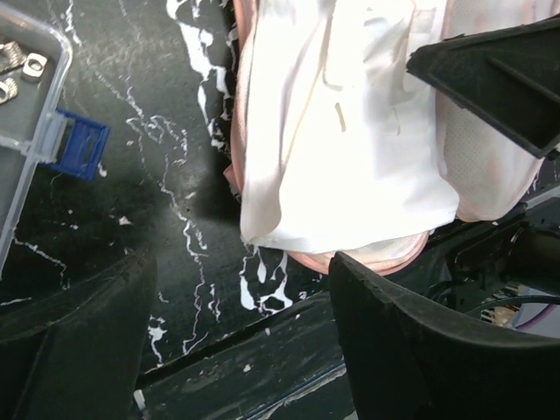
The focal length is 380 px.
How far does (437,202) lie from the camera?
28.3 centimetres

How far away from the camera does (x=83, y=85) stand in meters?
0.181

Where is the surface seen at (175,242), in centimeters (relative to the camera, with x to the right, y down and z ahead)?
(-6.3, 2.0, 22.2)

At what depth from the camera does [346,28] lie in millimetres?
208

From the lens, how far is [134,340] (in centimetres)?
11.8

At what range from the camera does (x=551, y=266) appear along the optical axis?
371mm

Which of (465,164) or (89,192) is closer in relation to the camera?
(89,192)

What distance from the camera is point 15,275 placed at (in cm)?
17.8

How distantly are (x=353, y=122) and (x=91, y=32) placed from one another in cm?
15.5

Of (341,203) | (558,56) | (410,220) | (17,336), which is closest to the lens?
(17,336)

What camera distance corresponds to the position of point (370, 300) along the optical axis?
103mm

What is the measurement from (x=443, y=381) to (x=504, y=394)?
1.2 cm

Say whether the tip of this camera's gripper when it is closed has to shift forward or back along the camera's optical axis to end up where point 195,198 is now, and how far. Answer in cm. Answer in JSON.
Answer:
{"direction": "forward", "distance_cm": 7.6}

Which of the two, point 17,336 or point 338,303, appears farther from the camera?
point 338,303

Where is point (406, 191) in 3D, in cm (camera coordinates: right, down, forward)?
(8.8, -1.3, 27.4)

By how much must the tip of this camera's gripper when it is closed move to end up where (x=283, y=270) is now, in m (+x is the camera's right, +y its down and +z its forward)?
(0.018, 0.024, 0.121)

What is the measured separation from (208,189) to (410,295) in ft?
0.497

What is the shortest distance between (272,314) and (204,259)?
70 mm

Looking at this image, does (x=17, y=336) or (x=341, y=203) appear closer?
(x=17, y=336)

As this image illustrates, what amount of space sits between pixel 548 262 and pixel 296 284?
0.851 feet

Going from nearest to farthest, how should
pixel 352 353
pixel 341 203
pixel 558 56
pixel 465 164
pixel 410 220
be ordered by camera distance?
pixel 352 353, pixel 558 56, pixel 341 203, pixel 410 220, pixel 465 164

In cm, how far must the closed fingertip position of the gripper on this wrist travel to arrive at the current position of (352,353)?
5.4

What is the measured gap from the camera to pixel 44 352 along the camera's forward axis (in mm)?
65

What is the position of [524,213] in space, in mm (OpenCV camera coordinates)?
(263, 3, 429)

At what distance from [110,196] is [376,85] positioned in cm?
17.4

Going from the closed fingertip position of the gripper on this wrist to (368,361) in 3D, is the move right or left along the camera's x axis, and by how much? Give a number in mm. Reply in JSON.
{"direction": "right", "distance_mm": 40}

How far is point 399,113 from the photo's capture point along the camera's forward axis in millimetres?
261
